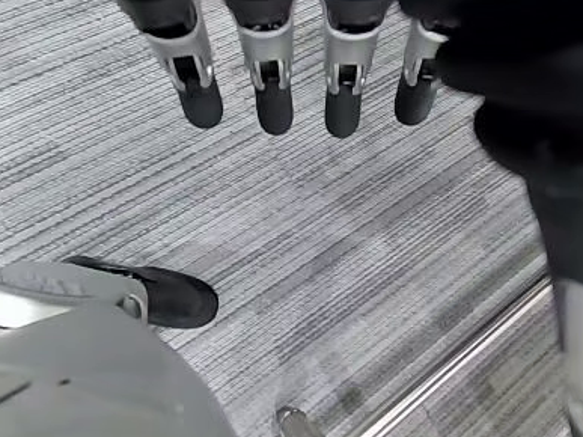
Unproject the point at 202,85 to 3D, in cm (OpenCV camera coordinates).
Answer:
(-2.8, -4.3, 15.7)

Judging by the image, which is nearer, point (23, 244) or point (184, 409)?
point (184, 409)

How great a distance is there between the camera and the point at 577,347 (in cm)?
6.1

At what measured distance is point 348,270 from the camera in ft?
2.15

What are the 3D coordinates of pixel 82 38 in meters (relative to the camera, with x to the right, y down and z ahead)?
(-0.242, -0.210, 0.589)

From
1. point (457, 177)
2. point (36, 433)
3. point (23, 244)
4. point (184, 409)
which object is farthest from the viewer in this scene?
point (457, 177)

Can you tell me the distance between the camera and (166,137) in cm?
60.4

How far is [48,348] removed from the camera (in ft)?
0.62

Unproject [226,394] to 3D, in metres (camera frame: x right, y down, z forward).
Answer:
(-0.081, 0.222, 0.599)

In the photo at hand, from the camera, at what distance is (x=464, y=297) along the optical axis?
2.306 ft

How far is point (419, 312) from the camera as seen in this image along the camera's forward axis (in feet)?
2.23

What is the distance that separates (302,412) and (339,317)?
5.24 inches

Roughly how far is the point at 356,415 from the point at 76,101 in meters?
0.53

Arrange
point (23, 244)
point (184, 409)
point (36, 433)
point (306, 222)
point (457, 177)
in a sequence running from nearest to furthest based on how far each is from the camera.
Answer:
point (36, 433) → point (184, 409) → point (23, 244) → point (306, 222) → point (457, 177)

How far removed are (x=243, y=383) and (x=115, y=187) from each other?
0.946 feet

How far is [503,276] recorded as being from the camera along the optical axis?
72.5 centimetres

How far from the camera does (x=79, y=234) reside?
57.3 cm

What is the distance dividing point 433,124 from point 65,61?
493mm

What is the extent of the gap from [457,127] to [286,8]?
0.66 metres

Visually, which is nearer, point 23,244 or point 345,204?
point 23,244

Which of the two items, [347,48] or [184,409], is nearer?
[347,48]

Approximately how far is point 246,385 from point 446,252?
1.145ft

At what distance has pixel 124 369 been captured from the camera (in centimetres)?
18.1
